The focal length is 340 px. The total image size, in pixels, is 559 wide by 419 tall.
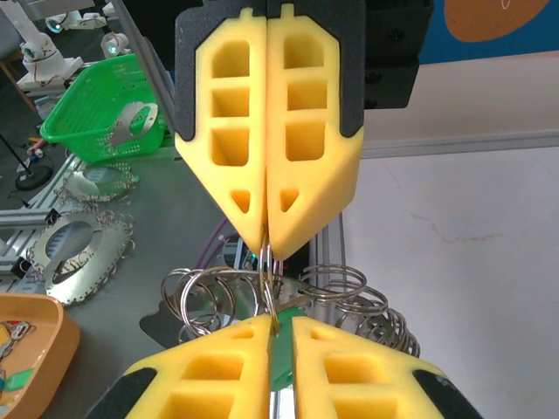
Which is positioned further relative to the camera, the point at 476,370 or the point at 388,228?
the point at 388,228

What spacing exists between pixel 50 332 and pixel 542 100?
0.950 meters

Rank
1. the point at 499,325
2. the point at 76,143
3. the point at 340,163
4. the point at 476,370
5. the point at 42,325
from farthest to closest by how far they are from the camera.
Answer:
the point at 76,143, the point at 42,325, the point at 499,325, the point at 476,370, the point at 340,163

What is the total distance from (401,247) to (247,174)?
1.564 feet

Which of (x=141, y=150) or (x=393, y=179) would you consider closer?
(x=393, y=179)

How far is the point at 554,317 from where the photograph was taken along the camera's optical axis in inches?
16.48

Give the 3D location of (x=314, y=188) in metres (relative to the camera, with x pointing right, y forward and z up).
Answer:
(0.009, 0.085, 0.005)

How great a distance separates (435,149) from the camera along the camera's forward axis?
663mm

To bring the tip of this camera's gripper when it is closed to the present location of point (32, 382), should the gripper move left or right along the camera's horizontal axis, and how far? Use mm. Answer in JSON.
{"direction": "left", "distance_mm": 285}

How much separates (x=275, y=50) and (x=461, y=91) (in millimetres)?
695

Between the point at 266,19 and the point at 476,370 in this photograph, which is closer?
the point at 266,19

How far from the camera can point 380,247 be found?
1.717 feet

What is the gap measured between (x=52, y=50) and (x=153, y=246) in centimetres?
89.0

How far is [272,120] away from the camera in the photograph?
8.8 cm

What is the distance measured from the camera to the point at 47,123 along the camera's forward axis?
0.742 meters

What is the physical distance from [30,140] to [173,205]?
102.14 inches

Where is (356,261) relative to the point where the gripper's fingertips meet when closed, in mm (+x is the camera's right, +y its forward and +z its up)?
(117, 420, -44)

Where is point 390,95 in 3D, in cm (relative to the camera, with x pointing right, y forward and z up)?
(4.6, 13.8, 4.6)

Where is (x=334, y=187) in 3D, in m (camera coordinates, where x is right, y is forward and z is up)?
(0.014, 0.087, 0.006)

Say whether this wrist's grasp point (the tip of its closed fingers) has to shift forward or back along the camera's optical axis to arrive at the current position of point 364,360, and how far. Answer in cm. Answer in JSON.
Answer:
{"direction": "back", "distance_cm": 2.4}

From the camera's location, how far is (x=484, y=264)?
0.478 m

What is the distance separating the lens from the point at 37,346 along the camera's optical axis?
0.486m

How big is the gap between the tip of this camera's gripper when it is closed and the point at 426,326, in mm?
406

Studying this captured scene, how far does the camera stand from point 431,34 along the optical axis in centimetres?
57.9

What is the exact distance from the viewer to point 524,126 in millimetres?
707

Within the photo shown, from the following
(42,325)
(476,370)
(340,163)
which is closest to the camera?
(340,163)

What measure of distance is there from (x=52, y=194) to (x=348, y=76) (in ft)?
2.695
